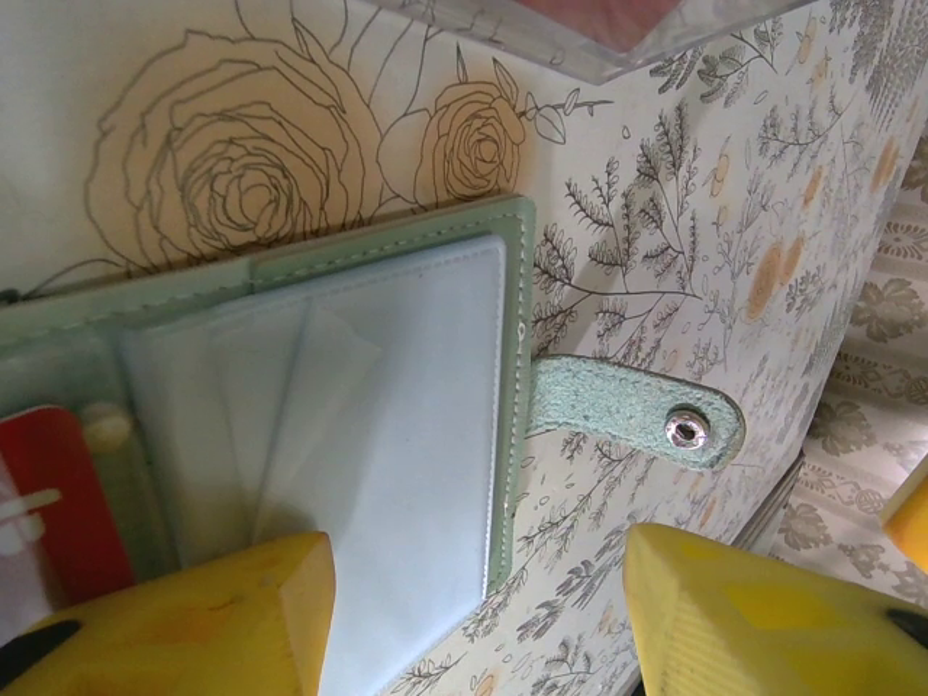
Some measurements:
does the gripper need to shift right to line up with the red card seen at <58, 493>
No
